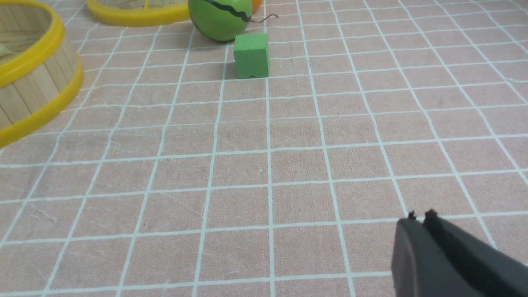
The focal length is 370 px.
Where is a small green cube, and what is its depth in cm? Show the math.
Pixel: (251, 55)
Edges: (250, 34), (252, 77)
Apparent size = √((252 − 250)² + (77 − 34)²) = 43 px
Actual size ≈ 4.7 cm
Distance from the camera = focal length × actual size ÷ apparent size = 370 × 4.7 ÷ 43 = 40.4 cm
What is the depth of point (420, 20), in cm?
50.4
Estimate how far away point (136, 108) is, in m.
0.392
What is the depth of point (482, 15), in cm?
50.2
